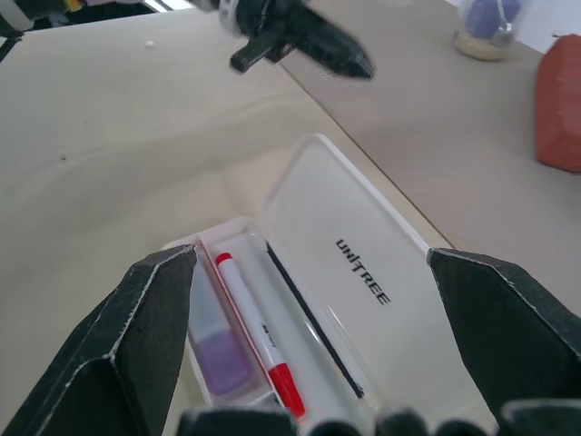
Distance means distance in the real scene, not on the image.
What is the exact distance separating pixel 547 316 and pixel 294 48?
0.965ft

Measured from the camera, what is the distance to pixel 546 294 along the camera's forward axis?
0.222ft

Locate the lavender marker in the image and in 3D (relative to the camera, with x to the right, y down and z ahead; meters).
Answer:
[223,353], at (-0.039, 0.085, 0.226)

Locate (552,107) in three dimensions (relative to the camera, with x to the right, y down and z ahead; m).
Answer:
(0.292, -0.122, 0.392)

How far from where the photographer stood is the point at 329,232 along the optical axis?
249 millimetres

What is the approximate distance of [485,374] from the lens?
0.078m

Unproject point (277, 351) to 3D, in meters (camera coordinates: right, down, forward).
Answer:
(-0.006, 0.086, 0.234)

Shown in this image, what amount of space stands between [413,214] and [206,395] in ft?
0.745

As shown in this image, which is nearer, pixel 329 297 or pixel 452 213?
pixel 329 297

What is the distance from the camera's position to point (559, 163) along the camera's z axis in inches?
14.39

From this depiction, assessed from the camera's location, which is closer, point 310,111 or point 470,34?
point 310,111

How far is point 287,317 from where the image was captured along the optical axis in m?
0.257

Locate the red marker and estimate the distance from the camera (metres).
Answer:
(255,320), 0.246 metres

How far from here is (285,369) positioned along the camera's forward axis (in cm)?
22.6

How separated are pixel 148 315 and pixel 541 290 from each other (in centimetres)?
7.6

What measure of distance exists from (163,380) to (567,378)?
74 mm

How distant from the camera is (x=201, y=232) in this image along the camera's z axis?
0.289 m

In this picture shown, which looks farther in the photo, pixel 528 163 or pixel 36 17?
pixel 528 163

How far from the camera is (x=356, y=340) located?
0.756ft
